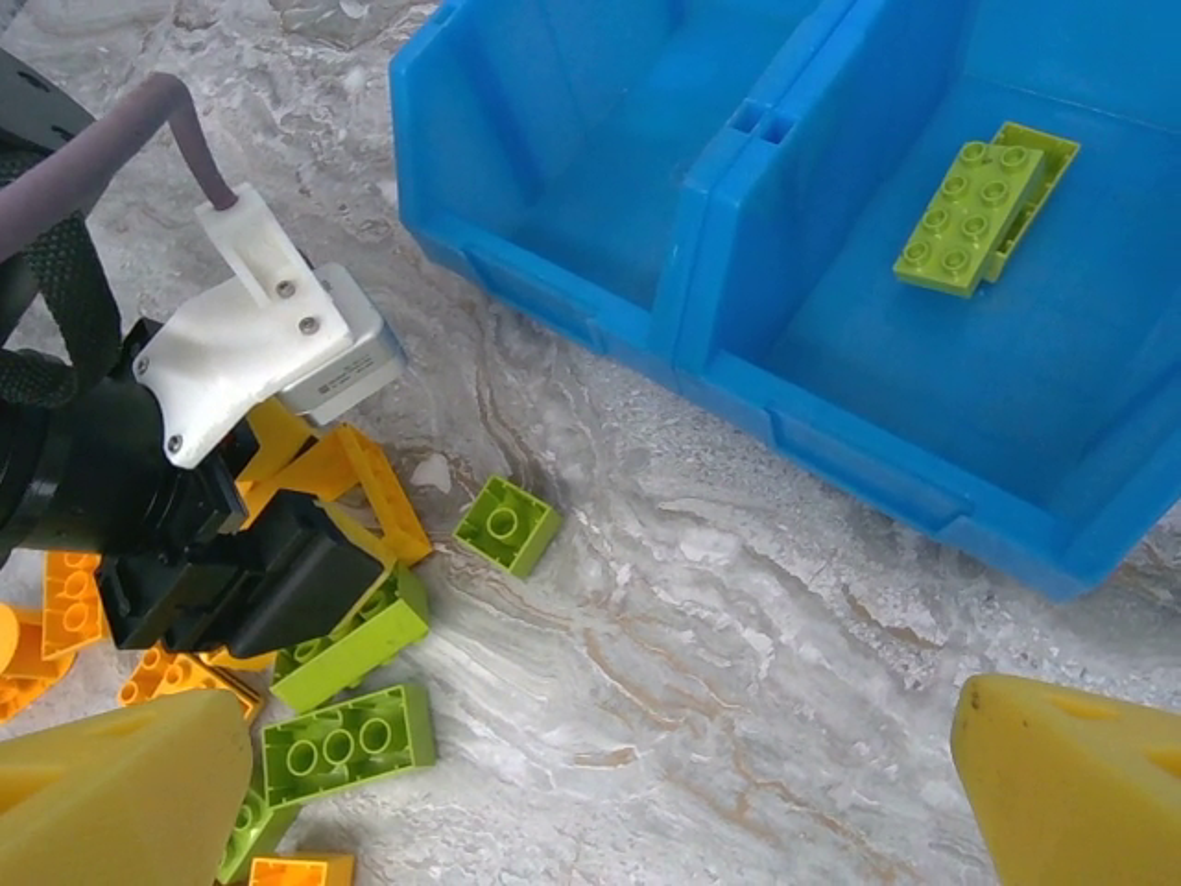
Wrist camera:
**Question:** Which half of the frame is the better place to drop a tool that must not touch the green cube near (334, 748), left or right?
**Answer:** Right

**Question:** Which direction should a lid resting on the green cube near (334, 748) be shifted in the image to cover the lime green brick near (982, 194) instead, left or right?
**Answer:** Right

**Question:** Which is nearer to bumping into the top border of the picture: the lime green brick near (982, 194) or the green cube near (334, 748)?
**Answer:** The lime green brick

